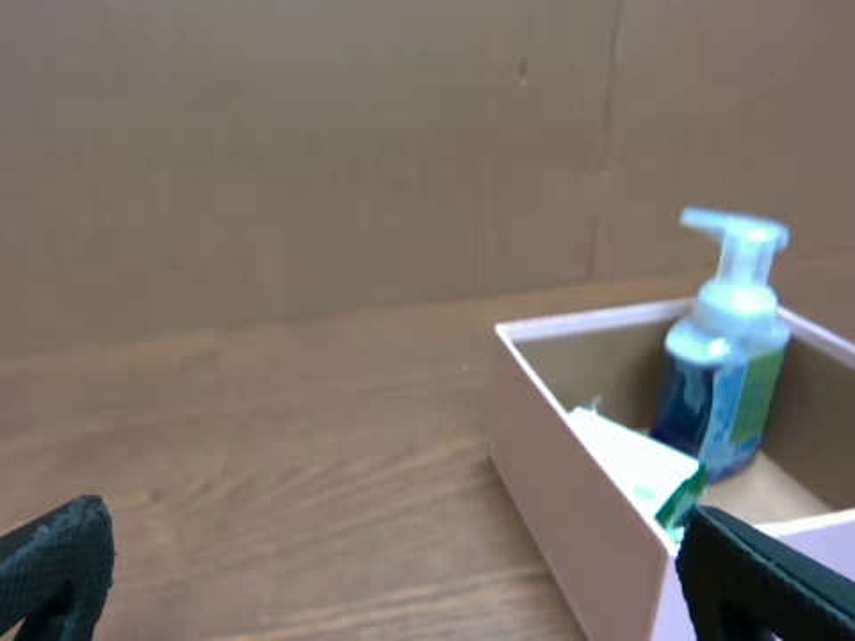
Operator: Relative to the hand, does the box at (x=852, y=490) fall on the left or right? Tell me briefly.
Robot: For the box at (x=852, y=490), it's right.
Operator: How much more forward travel do the fingers need to be level with the box at (x=852, y=490)? Roughly is fine. Tell me briefly.
Robot: Estimated 179mm.
